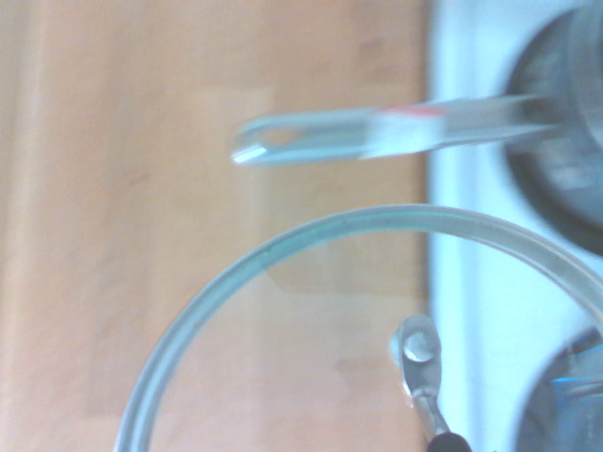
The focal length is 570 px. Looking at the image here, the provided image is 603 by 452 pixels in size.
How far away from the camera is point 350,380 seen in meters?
0.353

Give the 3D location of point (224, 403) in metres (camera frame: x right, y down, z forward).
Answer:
(-0.048, 0.112, 0.351)

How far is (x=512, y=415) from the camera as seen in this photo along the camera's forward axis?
352 mm

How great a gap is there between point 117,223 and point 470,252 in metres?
0.226

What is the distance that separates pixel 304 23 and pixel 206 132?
10.0 cm

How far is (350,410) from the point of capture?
0.351m

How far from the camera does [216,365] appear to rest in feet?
1.162

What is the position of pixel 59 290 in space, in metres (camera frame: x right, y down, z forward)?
(-0.152, 0.044, 0.360)

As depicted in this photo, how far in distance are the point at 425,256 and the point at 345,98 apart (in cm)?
11.7

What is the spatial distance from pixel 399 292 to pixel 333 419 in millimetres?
88

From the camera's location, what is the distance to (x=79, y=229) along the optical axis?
36.5 centimetres

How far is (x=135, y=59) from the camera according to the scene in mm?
384

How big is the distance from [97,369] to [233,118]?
0.180 meters

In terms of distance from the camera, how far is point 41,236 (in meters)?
0.365

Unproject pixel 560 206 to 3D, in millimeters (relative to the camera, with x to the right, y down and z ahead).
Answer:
(167, -9, 374)

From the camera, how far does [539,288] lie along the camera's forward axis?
14.45 inches

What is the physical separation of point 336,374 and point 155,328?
0.379ft

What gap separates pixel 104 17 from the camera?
1.274 ft
